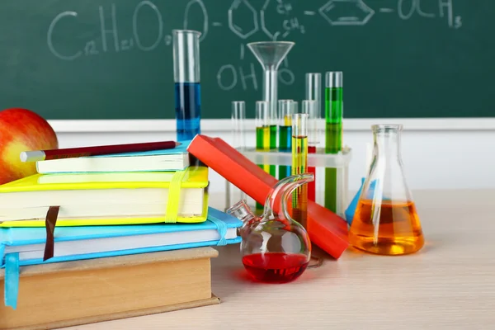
will need to grip the test tube with yellow liquid at (299, 166), how wide is it
(in cm) 1.4
will need to grip the flask with red liquid at (274, 236), how wide is it
(in cm) 5.8
will need to grip the test tube with green liquid at (333, 132), how wide is it
(in cm) 1.9
The length of the blue book at (120, 162) is what? (in cm) 13.0
Counting whichever dimension is longest, which is bigger, the erlenmeyer flask at (387, 202) or the test tube with green liquid at (333, 132)? test tube with green liquid
How far is the erlenmeyer flask at (387, 202) from the blue book at (120, 162)? (in cm) 26.1
Measure the test tube with yellow liquid at (299, 166) for me, longest side. (in cm) 10.5
